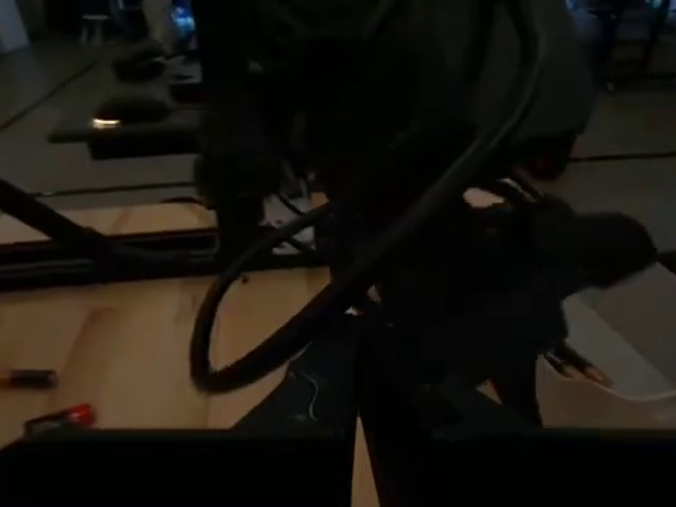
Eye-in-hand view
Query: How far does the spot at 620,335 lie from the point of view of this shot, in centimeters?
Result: approximately 43.0 cm
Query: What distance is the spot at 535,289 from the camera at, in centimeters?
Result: approximately 16.4 cm
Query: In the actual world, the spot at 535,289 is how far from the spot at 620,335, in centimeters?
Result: approximately 33.2 cm
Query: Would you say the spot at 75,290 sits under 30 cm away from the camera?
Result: no
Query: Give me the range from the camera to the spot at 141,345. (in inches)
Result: approximately 16.5 in
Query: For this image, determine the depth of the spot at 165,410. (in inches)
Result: approximately 14.2 in
